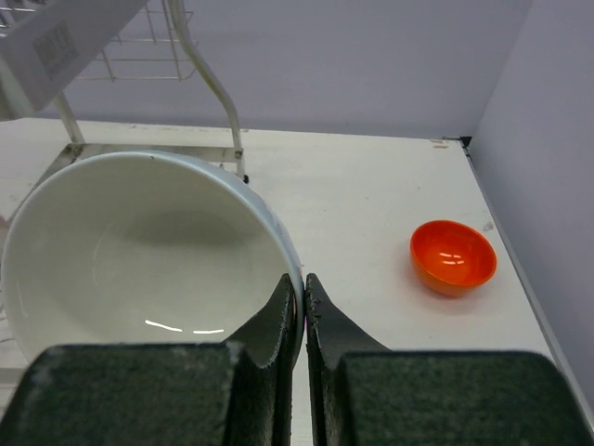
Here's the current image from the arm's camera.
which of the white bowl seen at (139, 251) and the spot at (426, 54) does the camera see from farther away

spot at (426, 54)

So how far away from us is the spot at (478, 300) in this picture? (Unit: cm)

49.8

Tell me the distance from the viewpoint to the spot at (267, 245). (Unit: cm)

15.7

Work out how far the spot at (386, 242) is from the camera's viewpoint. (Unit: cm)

56.2

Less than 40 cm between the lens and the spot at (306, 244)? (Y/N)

N

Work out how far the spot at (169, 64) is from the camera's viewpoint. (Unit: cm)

67.6

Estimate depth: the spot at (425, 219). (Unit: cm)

60.0

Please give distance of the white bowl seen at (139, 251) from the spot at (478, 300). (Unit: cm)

46.5

